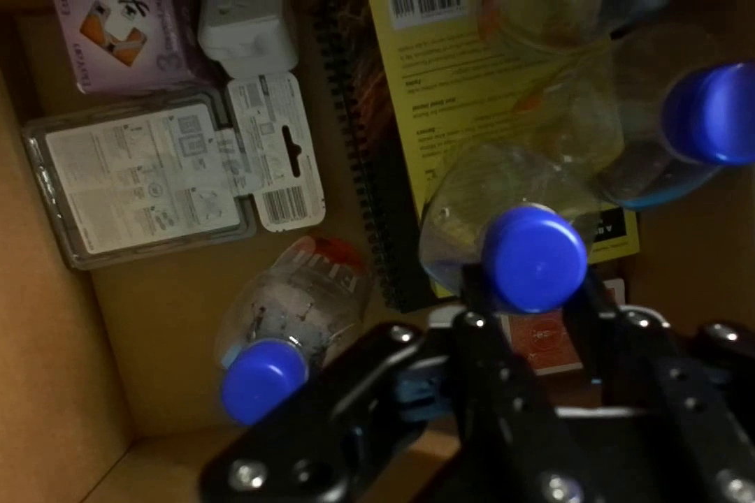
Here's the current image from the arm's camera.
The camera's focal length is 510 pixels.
> Suppose the image is mirrored so that its left and right trade places. Is the pink package located at (x=135, y=51) then on the left or right side?
Right.
> Suppose the blue cap located at (x=533, y=250) and the pink package located at (x=135, y=51) swapped positions. From the camera's view, which side of the blue cap located at (x=533, y=250) would the pink package located at (x=135, y=51) sit on, right or left?
Right.
> If the picture were mirrored top-to-bottom, would the blue cap located at (x=533, y=250) then sit nearer the top edge than the yellow booklet located at (x=458, y=84)?
Yes.
> Suppose the arm on whichever side of the frame is closer handles the blue cap located at (x=533, y=250). Is that the left-side arm?
No.
